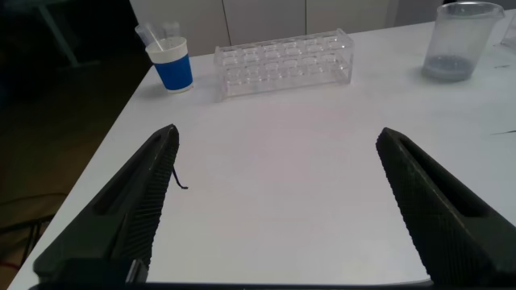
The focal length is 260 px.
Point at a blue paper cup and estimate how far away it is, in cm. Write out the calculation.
Position in the image: (171, 60)
Edges: (165, 40), (174, 93)
Size in the image = √((174 - 165)² + (93 - 40)²) = 54 px
Physical size ≈ 10.1 cm
Depth = focal length · physical size / size in the image = 260 · 10.1 / 54 = 48.6 cm
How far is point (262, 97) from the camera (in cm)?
46.9
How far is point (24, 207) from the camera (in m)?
1.447
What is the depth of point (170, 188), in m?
0.336
